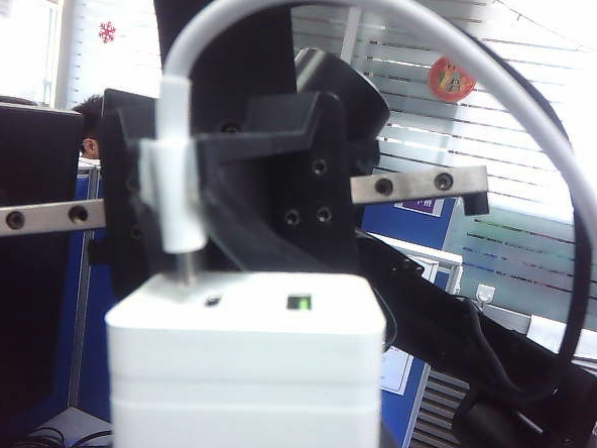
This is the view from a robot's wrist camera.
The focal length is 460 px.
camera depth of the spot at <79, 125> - 0.49 m.
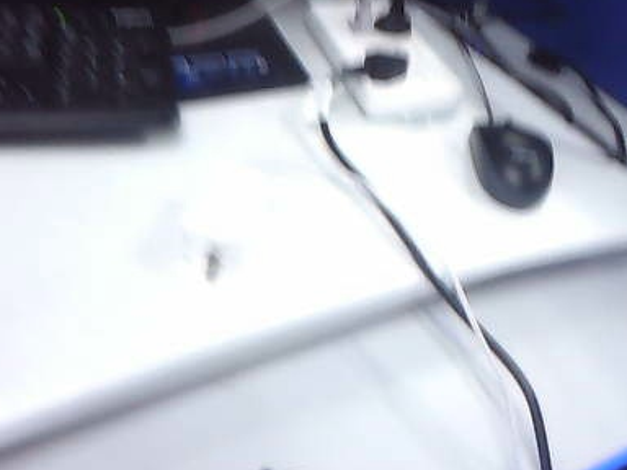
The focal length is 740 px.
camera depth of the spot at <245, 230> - 0.46 m.
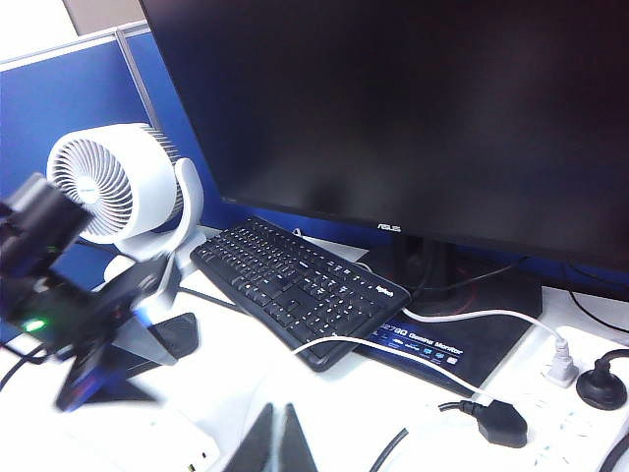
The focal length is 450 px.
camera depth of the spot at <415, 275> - 0.57 m.
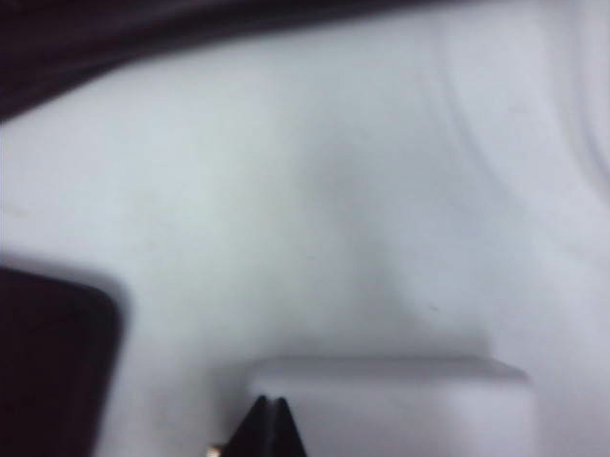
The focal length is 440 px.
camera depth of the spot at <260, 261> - 0.14 m.
